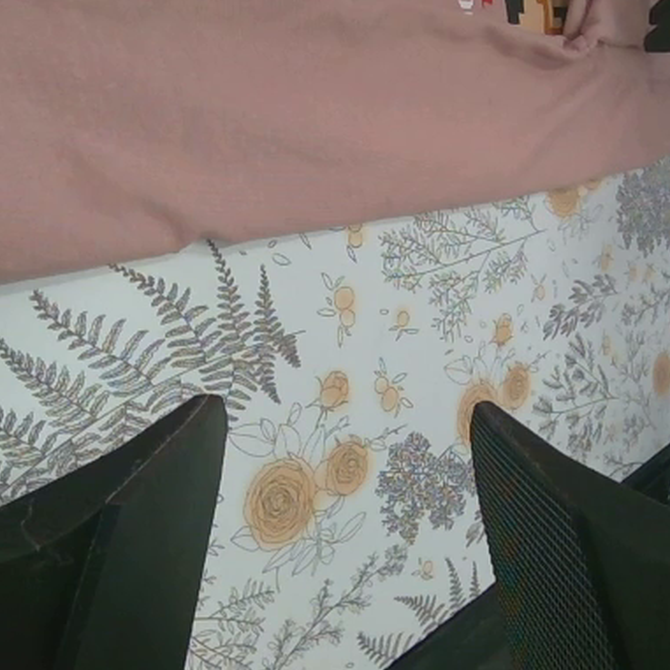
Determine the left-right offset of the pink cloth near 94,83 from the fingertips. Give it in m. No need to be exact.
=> Probably 0.09 m left.
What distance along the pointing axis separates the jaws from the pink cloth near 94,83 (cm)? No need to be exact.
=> It's 14 cm.
